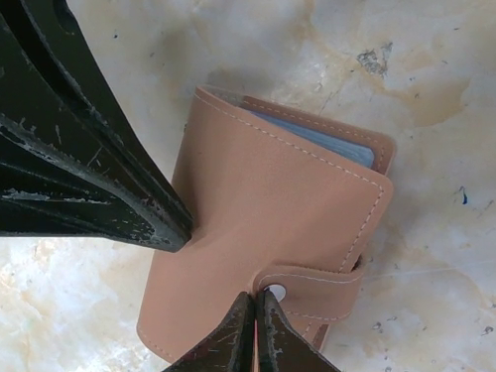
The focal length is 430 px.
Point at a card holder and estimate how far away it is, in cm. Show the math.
Position in the image: (284, 187)
Edge pixels: (195, 225), (363, 268)
Size in pixels = √((363 − 195)² + (268 − 225)²) = 173 px
Real size ≈ 6.1 cm
Distance = focal length × real size / size in pixels = 430 × 6.1 / 173 = 15.2 cm
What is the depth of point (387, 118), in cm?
15.1
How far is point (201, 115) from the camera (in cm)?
14.4
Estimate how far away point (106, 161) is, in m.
0.11
